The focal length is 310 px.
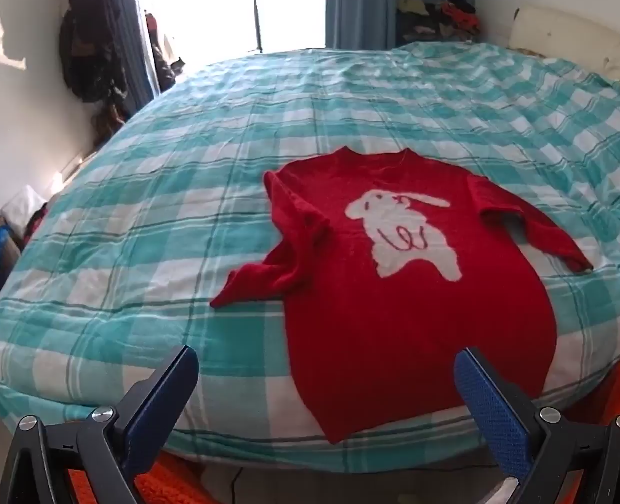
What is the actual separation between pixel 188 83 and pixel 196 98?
0.29m

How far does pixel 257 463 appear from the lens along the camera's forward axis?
0.925 ft

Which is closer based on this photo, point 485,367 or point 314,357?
point 485,367

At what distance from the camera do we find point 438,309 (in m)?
0.32

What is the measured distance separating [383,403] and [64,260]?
1.892 feet

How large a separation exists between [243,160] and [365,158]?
24.2 cm

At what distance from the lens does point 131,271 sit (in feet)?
1.34

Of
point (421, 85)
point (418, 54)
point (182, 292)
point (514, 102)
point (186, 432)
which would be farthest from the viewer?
point (418, 54)

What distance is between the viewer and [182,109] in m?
0.87

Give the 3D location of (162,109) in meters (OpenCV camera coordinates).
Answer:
(-0.524, -0.499, 0.915)

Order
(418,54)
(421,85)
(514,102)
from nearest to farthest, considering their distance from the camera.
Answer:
(514,102) → (421,85) → (418,54)

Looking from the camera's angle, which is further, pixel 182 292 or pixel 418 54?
pixel 418 54

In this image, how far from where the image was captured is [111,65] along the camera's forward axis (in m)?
1.66

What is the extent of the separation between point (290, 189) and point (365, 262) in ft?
0.66

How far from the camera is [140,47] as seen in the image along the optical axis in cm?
191.0

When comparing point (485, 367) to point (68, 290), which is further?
point (68, 290)

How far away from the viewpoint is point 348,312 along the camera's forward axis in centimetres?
32.4

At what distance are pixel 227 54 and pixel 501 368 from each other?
3149 millimetres

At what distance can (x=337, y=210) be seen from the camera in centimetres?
46.1

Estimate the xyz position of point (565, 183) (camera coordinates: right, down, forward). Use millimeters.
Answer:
(599, -168, 530)

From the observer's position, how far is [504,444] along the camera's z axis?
63 millimetres

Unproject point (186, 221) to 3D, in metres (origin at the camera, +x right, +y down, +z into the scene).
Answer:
(-0.202, -0.050, 0.474)

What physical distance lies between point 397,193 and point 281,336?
1.045 ft
